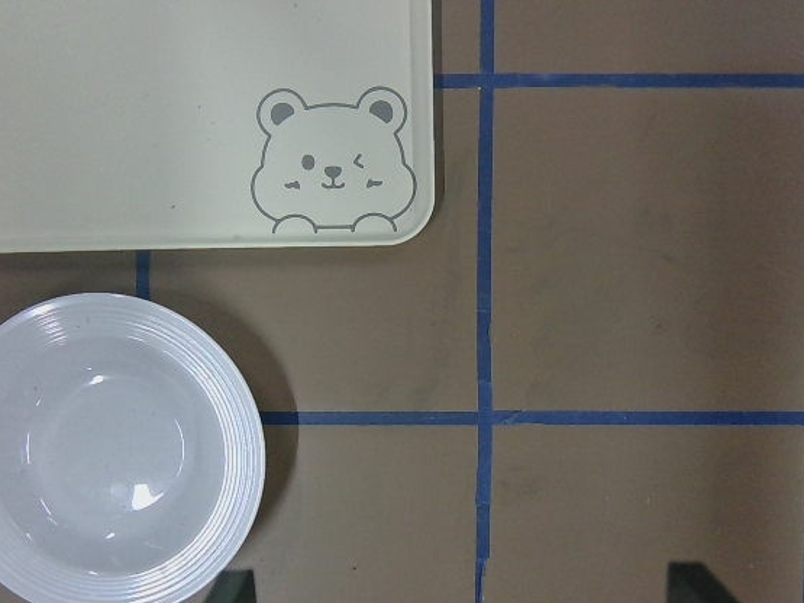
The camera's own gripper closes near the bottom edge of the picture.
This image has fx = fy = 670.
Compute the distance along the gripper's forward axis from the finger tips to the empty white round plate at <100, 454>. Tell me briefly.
Around 319 millimetres to go.
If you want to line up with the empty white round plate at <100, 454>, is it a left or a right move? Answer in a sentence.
The answer is left.
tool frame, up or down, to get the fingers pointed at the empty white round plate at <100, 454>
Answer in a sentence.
It's down in the gripper's frame.
